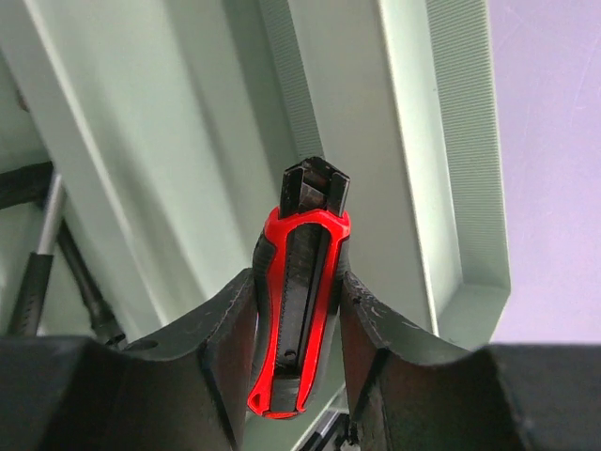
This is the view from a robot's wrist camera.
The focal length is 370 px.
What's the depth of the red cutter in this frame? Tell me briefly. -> Around 5.1 inches.
